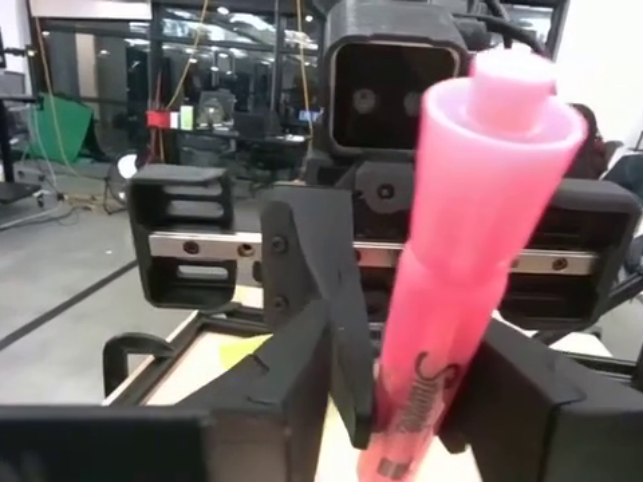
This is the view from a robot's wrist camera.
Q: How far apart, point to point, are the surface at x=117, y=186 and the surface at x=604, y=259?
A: about 460.9 centimetres
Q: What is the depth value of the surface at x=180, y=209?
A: about 16.9 centimetres
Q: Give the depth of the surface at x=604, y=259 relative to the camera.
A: about 15.8 centimetres
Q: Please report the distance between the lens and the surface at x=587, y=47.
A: about 388.0 centimetres
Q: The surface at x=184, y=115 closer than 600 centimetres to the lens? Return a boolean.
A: true
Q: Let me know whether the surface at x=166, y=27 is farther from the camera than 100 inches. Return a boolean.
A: true
